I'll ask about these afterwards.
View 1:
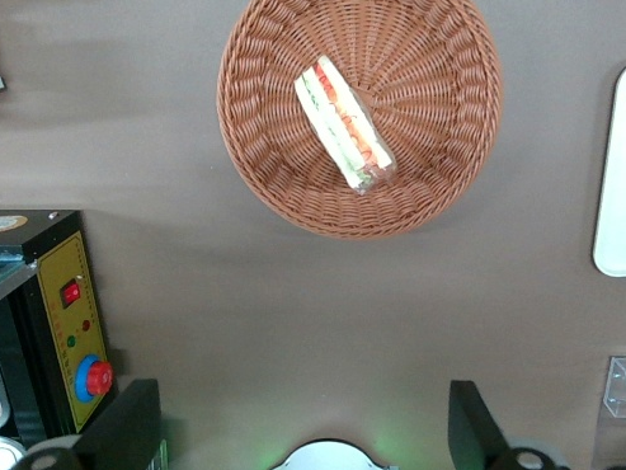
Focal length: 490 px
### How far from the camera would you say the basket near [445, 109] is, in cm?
approximately 54.0 centimeters

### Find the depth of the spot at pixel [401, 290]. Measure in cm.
approximately 63.8 centimeters

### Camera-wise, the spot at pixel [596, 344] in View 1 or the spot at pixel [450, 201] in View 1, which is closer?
the spot at pixel [450, 201] in View 1

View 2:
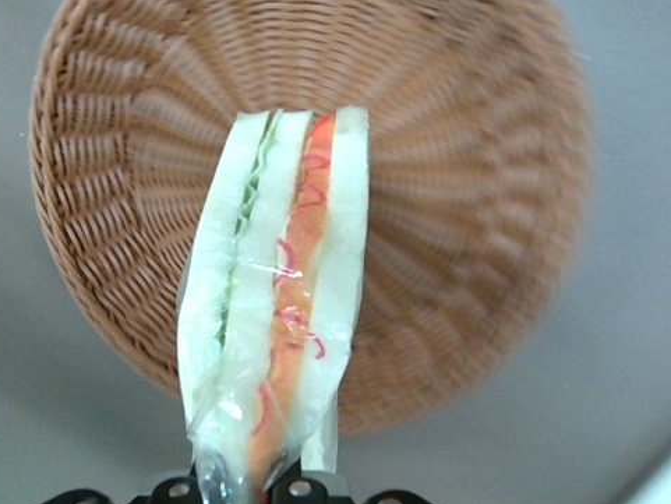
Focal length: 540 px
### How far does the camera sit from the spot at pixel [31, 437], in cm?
approximately 41.3 centimeters

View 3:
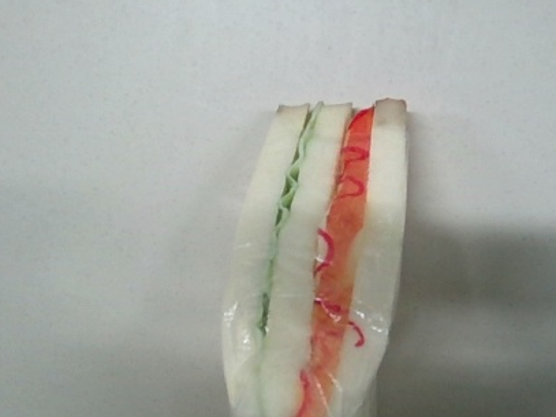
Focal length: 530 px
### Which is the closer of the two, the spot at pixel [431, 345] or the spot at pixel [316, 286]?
the spot at pixel [316, 286]

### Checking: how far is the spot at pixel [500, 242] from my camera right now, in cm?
approximately 19.1 centimeters

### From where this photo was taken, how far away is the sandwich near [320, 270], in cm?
approximately 14.3 centimeters

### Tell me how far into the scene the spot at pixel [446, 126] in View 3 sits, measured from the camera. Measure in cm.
approximately 19.0 centimeters

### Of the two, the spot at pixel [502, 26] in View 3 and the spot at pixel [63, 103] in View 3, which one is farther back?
the spot at pixel [63, 103] in View 3

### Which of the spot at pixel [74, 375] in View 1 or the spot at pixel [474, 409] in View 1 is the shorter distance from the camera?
the spot at pixel [474, 409] in View 1

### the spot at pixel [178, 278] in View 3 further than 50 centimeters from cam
no

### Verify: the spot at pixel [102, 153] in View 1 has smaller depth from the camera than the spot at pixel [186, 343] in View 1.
yes

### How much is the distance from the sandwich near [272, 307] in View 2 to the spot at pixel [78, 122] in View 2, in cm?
approximately 22.4 centimeters

